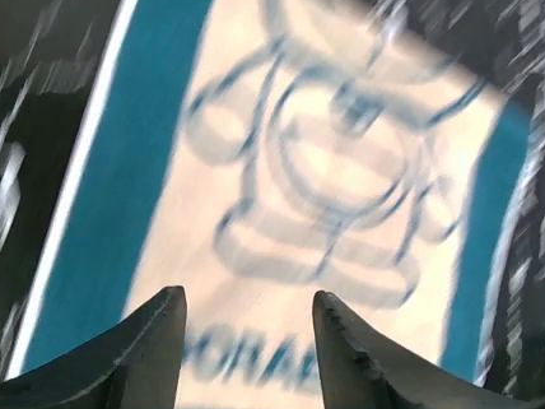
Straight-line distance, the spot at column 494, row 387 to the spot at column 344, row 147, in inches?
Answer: 9.9 inches
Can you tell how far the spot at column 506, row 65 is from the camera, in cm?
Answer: 47.0 centimetres
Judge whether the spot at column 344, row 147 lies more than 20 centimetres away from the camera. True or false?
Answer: true
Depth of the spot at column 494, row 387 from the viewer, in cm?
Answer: 42.5 centimetres
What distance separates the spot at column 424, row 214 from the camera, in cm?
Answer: 40.0 centimetres
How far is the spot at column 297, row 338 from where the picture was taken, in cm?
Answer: 33.0 centimetres
